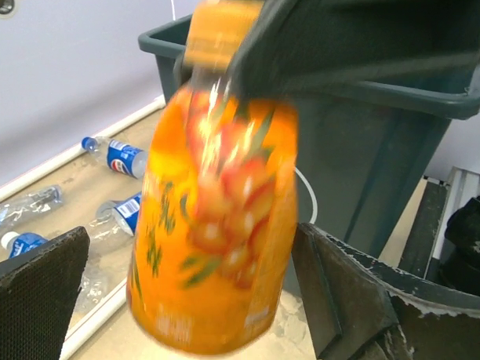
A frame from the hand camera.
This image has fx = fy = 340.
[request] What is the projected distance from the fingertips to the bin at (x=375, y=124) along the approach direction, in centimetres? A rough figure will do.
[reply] Close to 12 centimetres.
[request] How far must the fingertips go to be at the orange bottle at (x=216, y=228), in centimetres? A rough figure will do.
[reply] 5 centimetres.
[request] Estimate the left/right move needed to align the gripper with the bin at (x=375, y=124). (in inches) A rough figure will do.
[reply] Just about 5 inches to the right.
